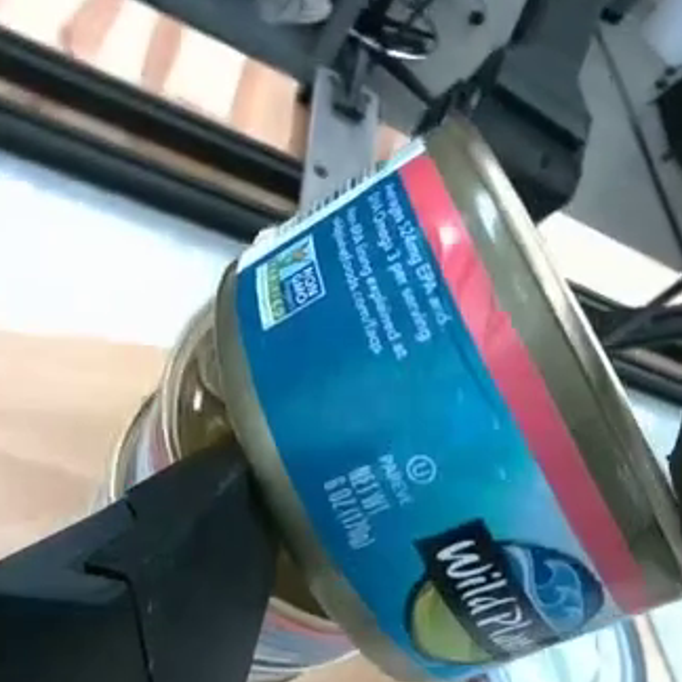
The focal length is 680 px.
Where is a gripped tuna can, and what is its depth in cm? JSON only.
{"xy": [468, 495], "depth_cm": 8.7}
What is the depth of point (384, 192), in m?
0.093
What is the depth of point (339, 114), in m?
0.496
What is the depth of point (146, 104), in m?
0.399
